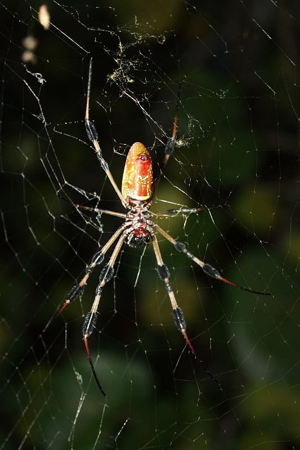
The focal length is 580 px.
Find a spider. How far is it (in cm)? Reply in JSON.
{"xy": [135, 229], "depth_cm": 17.4}
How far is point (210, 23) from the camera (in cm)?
18.5
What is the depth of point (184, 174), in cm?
17.7
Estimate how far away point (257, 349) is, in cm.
15.9
